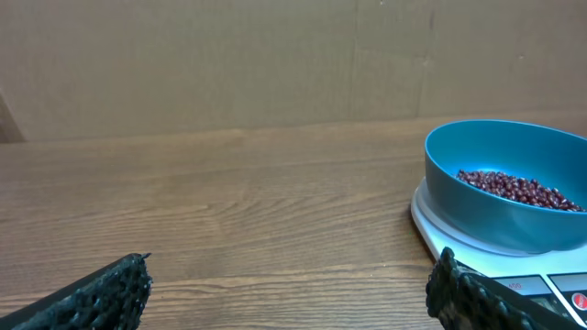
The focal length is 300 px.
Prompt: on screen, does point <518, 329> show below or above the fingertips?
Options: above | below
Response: below

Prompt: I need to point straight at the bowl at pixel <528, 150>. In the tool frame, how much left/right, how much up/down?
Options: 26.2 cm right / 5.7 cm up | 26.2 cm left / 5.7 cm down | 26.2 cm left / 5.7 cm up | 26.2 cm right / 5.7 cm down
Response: 26.2 cm right / 5.7 cm down

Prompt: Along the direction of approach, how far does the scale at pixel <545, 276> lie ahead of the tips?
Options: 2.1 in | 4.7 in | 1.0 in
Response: 4.7 in

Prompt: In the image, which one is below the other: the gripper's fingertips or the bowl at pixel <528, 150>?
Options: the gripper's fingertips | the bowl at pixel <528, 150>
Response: the gripper's fingertips

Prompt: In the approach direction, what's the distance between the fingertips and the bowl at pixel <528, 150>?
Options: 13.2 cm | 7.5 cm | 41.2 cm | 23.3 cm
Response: 23.3 cm

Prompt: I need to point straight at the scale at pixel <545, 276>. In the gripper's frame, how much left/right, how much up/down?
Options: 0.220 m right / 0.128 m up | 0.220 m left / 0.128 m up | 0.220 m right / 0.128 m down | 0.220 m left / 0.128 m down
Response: 0.220 m right / 0.128 m down

